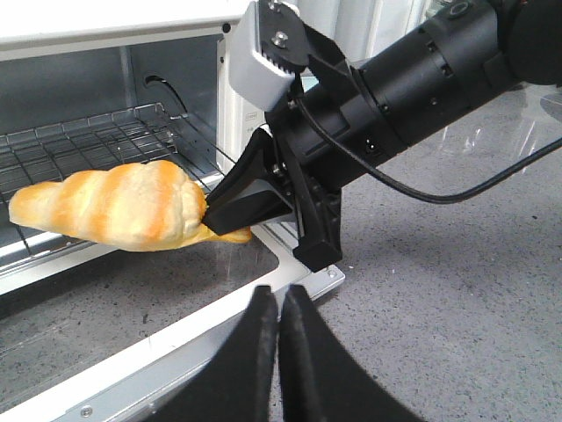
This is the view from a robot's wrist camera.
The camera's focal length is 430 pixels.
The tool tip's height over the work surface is 19.3 cm.
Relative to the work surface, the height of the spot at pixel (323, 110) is 18.8 cm.
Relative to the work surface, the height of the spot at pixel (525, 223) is 0.0 cm.
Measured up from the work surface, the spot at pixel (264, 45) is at 22.9 cm.
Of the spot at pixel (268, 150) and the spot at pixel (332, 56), the spot at pixel (268, 150) is lower.
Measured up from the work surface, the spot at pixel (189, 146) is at 4.9 cm.
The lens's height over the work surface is 28.6 cm.
